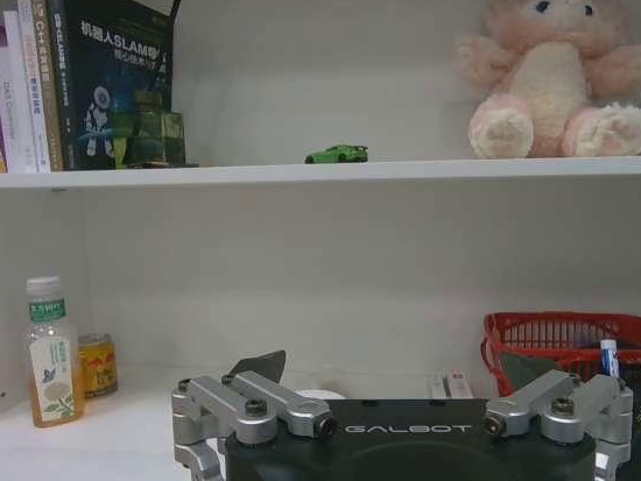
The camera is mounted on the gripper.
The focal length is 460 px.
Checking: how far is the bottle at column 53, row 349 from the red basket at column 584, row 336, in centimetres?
Around 77.6 centimetres.
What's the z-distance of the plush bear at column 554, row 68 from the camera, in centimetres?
Around 57.1 centimetres.
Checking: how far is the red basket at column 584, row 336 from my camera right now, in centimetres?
Around 72.1 centimetres.
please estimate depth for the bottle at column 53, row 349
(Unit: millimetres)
Around 618 millimetres.
